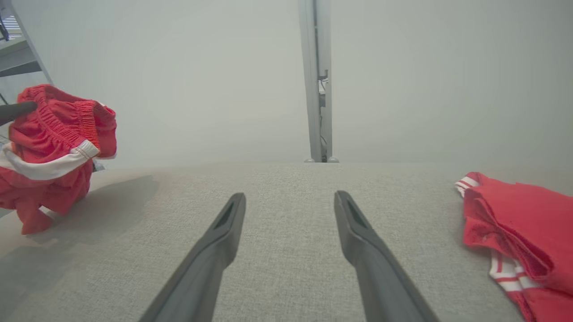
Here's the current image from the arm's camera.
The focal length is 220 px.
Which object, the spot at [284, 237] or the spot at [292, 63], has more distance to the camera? The spot at [292, 63] is the farther one.
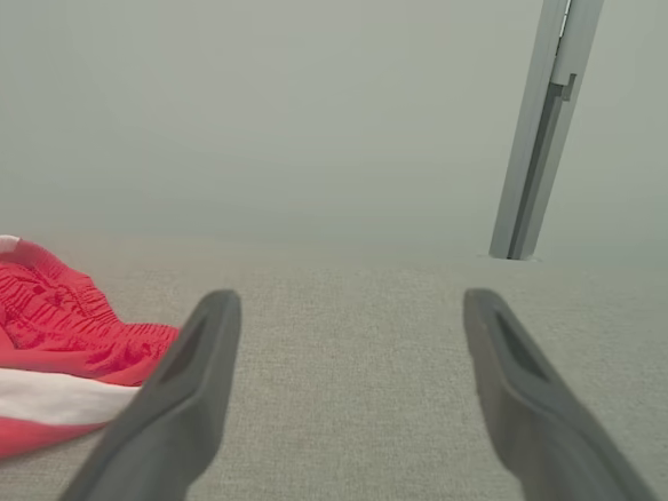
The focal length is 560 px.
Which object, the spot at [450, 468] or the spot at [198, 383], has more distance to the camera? The spot at [450, 468] is the farther one.
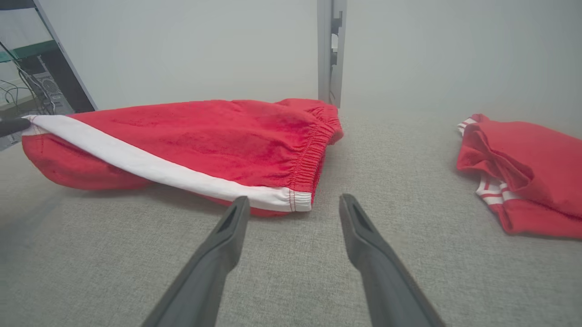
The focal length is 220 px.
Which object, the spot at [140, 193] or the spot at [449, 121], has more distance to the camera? The spot at [449, 121] is the farther one.
